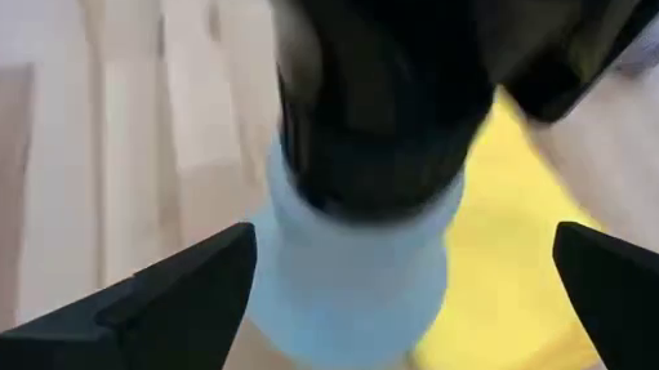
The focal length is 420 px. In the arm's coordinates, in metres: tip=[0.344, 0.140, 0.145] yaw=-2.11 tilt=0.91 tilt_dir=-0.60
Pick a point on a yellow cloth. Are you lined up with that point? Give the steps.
Yellow cloth: pixel (504, 344)
Where the gripper would land if lowered vertically: (384, 304)
Offset right in the image: about 0.082 m
Offset up in the image: about 0.000 m
Image right, in the arm's axes = (cos(yaw), sin(yaw)) = (cos(-2.11), sin(-2.11)) = (-0.513, -0.858)
Image up, in the arm's axes = (-sin(yaw), cos(yaw)) = (0.858, -0.513)
Move = offset right * image right + offset up * image up = 0.082 * (-0.513, -0.858) + 0.000 * (0.858, -0.513) = (-0.042, -0.070) m
Goal = tip + move = (0.344, 0.140) + (-0.042, -0.070) = (0.302, 0.070) m
Length of the move = sqrt((-0.042)^2 + (-0.070)^2) = 0.082 m
Lined up (within 0.02 m)? 0.082 >= 0.02, so no
